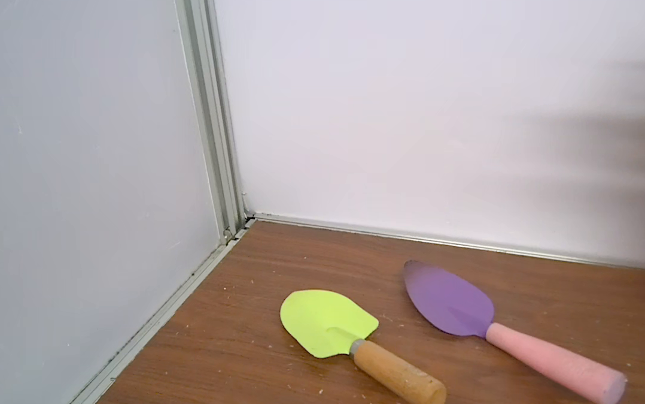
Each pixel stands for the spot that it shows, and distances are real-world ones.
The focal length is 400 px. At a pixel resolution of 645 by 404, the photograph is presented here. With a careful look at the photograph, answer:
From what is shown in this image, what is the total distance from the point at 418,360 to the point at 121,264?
0.960ft

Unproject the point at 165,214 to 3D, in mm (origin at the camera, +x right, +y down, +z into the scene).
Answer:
(-171, 17, 447)

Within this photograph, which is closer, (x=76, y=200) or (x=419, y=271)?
(x=76, y=200)

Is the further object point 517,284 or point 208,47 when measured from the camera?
point 208,47

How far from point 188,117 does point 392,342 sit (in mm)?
325

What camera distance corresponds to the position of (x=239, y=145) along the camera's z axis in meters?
0.555

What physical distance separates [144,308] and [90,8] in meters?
0.255

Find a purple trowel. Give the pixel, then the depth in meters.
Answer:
(450,298), 0.383 meters

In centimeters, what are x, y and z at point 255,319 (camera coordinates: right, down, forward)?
(-6.5, 10.9, 38.1)

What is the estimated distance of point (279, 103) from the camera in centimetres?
52.0

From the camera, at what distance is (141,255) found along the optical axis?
416 mm

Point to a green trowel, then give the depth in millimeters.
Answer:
(325, 322), 362 millimeters

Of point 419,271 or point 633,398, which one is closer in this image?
point 633,398

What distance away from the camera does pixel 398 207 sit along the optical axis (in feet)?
1.728

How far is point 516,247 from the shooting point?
0.475 meters

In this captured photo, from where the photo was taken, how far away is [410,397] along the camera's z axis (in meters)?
0.260

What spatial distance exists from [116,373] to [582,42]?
0.515m

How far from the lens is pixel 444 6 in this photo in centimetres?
43.4

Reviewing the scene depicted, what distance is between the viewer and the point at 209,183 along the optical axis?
0.517 meters
